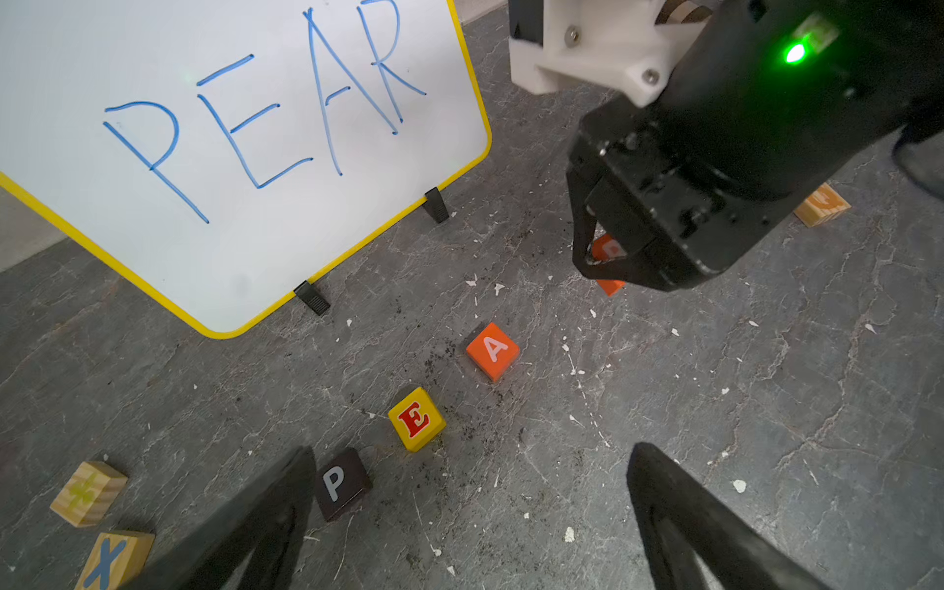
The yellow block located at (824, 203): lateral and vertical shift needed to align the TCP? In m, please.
You point straight at the yellow block located at (824, 203) after moving 0.300m to the right and 0.016m up.
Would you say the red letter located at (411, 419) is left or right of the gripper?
In this image, the red letter located at (411, 419) sits on the gripper's left.
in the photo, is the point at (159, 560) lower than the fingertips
Yes.
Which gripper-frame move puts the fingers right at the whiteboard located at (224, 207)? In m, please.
Using the gripper's own axes, the move from the fingertips to the whiteboard located at (224, 207) is 0.176m to the left, 0.026m up and 0.169m forward.
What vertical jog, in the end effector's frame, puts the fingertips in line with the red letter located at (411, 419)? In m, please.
The up/down offset of the red letter located at (411, 419) from the tool axis, in the gripper frame, is 0.095m down.
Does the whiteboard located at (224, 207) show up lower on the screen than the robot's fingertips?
No.
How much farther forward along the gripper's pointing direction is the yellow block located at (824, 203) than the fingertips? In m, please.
The forward distance from the fingertips along the gripper's pointing direction to the yellow block located at (824, 203) is 0.216m.
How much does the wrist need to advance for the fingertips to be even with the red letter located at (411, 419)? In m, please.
To be level with the red letter located at (411, 419), the gripper must still advance 0.102m.
